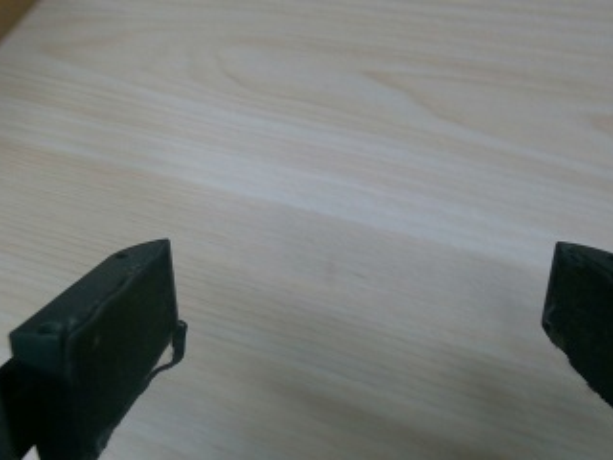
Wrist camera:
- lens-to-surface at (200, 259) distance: 141 millimeters
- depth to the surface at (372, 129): 158 millimeters
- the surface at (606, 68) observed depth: 160 millimeters
